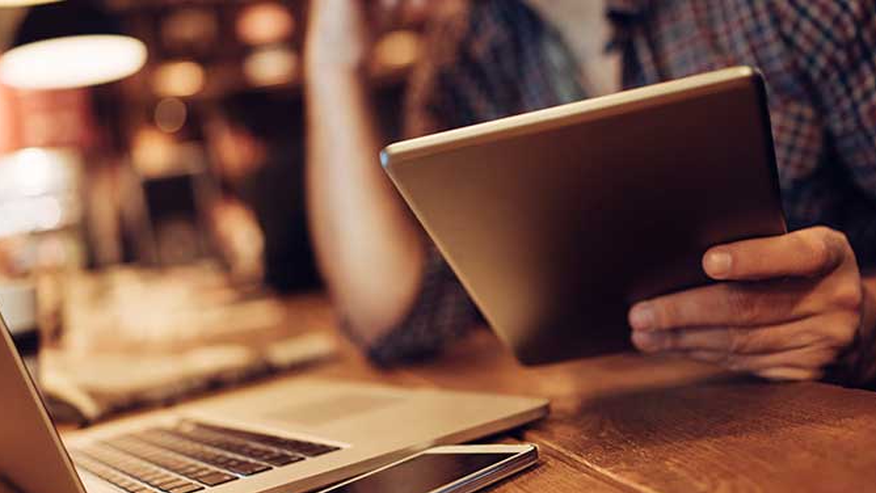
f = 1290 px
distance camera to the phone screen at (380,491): 0.61 m
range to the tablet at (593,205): 0.68 m
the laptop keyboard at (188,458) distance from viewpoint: 0.73 m
